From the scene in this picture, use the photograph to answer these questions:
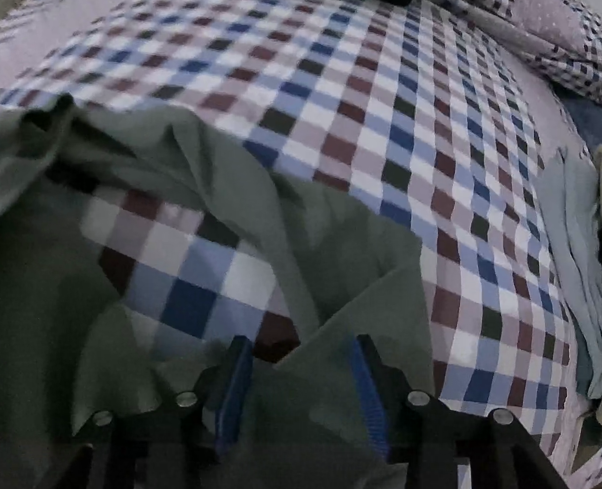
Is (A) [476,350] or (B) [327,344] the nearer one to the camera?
(B) [327,344]

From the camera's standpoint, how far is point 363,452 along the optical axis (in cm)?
10.5

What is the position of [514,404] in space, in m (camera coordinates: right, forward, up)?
(0.170, 0.159, -0.122)

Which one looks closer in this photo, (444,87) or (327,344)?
(327,344)

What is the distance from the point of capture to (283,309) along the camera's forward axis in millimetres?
144

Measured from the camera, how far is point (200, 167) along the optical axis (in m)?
0.138

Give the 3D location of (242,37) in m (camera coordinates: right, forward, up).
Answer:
(-0.062, 0.251, 0.221)

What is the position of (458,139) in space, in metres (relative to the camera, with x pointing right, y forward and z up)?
(0.167, 0.266, 0.115)

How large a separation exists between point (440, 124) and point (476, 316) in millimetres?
199

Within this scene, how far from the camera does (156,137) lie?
134 millimetres

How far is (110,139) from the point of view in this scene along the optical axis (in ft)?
0.459

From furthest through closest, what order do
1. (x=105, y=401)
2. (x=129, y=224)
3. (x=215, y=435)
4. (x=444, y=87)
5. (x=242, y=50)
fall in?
(x=444, y=87)
(x=242, y=50)
(x=129, y=224)
(x=105, y=401)
(x=215, y=435)

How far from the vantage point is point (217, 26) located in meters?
0.256

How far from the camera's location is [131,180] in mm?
142

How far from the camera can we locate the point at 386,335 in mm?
129

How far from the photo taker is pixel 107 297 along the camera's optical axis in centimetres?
11.6

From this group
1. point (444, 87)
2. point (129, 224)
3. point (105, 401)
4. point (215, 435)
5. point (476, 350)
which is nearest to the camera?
point (215, 435)

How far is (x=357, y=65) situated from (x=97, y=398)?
0.337 metres

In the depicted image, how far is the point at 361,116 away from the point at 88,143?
207 mm

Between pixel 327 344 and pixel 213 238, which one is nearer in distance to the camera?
pixel 327 344

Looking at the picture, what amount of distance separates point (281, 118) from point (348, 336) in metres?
0.161

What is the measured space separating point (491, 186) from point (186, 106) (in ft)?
0.965

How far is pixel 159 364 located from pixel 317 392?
69 mm
